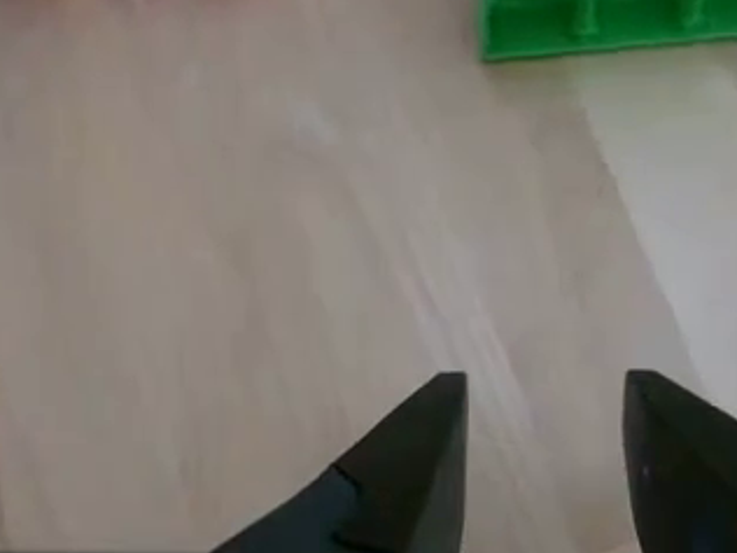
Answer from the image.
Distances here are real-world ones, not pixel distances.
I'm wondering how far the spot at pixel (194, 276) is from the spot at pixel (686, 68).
roughly 15.8 centimeters
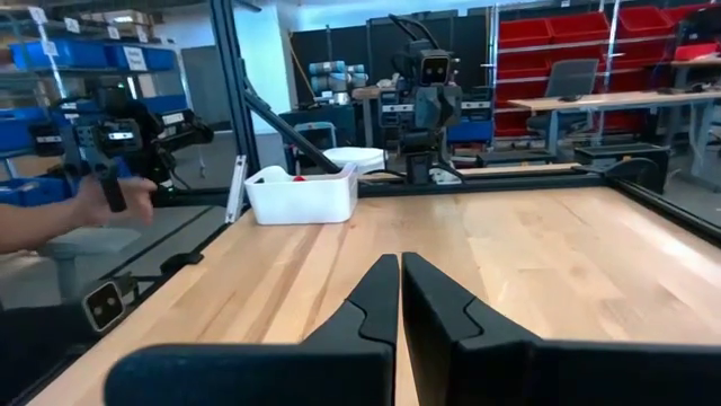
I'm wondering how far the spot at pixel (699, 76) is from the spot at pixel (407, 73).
roughly 384.7 centimeters
